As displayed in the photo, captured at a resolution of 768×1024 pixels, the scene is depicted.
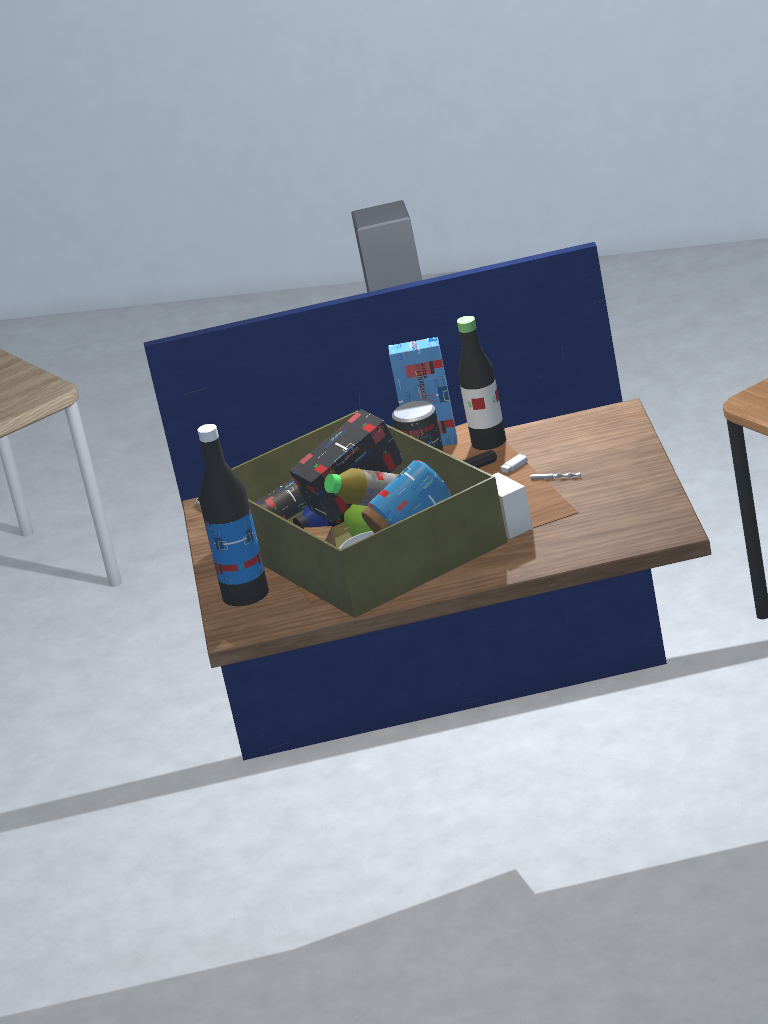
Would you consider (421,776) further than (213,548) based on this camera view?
Yes

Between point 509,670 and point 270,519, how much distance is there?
108.6 cm

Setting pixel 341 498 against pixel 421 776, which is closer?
pixel 341 498

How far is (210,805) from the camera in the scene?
240.33 inches

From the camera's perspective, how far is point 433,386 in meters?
5.57

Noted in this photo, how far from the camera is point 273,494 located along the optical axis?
5395 millimetres

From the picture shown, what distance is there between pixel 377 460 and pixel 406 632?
0.88m

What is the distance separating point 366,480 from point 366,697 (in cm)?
102.9

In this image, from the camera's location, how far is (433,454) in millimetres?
5353

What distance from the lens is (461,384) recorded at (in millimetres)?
5541

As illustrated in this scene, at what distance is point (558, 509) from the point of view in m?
5.34

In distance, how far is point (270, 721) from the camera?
6.20 m

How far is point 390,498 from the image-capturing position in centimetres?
520.8

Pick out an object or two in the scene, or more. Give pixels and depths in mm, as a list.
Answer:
- bottle [230, 527]: 5182 mm

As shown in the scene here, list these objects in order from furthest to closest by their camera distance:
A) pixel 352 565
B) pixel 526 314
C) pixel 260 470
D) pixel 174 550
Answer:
pixel 174 550, pixel 526 314, pixel 260 470, pixel 352 565

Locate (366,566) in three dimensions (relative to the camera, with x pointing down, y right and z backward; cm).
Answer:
(8.5, -2.7, -512.3)

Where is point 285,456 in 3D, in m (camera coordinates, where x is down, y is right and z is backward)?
(-0.092, -0.164, -5.467)

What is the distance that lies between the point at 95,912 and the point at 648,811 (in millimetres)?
1000
